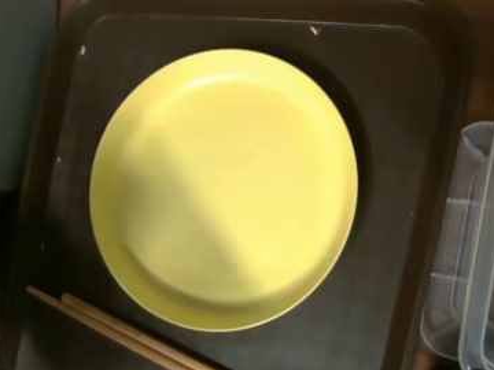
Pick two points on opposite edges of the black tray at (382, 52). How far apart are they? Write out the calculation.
Physical span: about 31.1 cm
Edges: (18, 245), (434, 248)
Apparent span = sqrt((434 - 18)^2 + (248 - 245)^2) = 416 px
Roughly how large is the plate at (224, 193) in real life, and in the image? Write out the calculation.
Physical span: about 18.8 cm
Edges: (124, 289), (323, 90)
Apparent span = sqrt((323 - 124)^2 + (289 - 90)^2) = 281 px
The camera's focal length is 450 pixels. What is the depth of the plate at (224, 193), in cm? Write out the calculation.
Distance from the camera = focal length * physical span / apparent span = 450 * 18.8 / 281 = 30.1 cm
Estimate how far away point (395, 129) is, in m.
0.278
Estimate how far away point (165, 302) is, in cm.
31.3
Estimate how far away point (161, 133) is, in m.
0.325
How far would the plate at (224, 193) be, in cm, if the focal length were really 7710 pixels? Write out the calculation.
Distance from the camera = focal length * physical span / apparent span = 7710 * 18.8 / 281 = 515.8 cm
